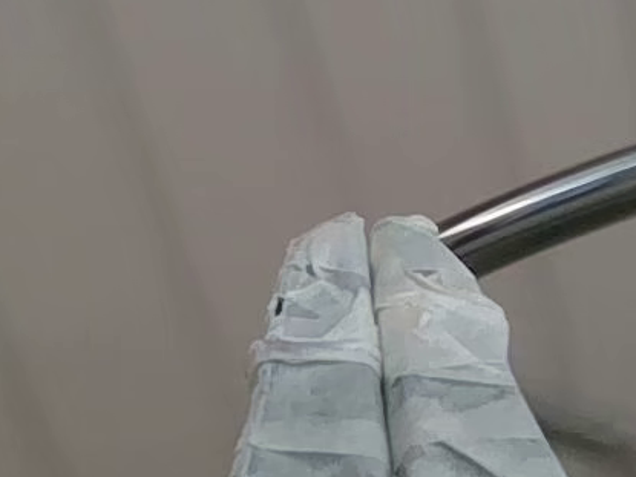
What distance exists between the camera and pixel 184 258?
0.396m

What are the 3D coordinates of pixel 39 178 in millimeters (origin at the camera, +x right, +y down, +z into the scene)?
(-105, -22, 375)

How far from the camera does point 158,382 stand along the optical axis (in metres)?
0.399

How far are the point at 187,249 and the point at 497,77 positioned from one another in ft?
0.499

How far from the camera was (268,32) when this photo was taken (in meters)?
0.399

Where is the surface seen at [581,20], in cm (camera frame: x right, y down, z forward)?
(11.4, -9.4, 44.4)

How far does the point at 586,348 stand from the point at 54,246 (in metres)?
0.245

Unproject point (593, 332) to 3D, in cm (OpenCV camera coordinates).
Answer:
(12.7, 4.4, 46.3)

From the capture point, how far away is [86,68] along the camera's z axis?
1.235ft

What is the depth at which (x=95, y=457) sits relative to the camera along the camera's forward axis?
1.291 feet

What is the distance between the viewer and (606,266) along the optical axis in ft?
1.516

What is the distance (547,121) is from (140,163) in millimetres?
180

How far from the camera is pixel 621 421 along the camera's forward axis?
0.474 meters

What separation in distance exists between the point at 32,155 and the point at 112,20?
5.9 centimetres

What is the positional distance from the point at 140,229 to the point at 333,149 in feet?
0.281

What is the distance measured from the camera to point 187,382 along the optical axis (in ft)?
1.322

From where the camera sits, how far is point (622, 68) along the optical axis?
17.82 inches
